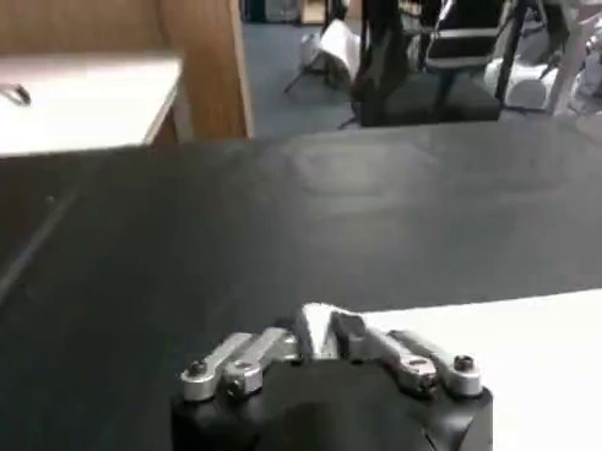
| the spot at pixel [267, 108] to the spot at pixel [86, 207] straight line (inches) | 113.9 |
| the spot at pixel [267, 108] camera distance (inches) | 123.3 |
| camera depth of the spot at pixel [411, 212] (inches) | 13.8 |
